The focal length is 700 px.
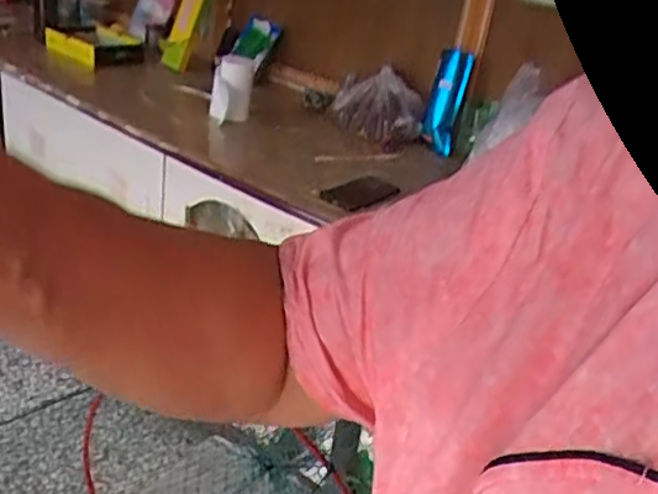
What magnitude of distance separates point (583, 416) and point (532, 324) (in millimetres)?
35

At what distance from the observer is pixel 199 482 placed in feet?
2.094

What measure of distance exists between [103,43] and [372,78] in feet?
2.806

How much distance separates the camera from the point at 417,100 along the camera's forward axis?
60.84 inches

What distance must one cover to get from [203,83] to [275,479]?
5.723 ft

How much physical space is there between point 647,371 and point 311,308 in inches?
5.34

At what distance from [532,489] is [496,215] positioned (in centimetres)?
9.6

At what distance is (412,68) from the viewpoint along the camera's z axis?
153.5 cm

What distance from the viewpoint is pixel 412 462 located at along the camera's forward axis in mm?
282

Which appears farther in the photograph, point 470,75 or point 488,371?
point 470,75

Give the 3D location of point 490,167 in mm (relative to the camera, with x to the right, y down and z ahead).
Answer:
(63, -31, 271)

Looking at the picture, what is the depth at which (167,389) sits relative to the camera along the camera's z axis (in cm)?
26.7

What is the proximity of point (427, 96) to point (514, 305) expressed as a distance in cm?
133.6

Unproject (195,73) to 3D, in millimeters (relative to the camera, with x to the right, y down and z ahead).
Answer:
(-392, -511, 2050)

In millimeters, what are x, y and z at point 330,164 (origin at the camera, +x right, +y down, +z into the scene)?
(2, -164, 1395)

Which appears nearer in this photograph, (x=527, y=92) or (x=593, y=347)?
(x=593, y=347)

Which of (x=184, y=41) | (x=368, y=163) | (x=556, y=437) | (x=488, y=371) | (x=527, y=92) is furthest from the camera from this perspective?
(x=184, y=41)

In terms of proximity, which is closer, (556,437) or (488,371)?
(556,437)

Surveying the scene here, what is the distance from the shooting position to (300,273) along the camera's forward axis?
1.005 ft

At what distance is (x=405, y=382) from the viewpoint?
0.287 metres

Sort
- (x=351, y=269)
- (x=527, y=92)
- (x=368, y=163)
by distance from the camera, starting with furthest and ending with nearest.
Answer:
1. (x=368, y=163)
2. (x=527, y=92)
3. (x=351, y=269)

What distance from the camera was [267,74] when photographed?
1755 millimetres

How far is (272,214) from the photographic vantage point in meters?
1.337
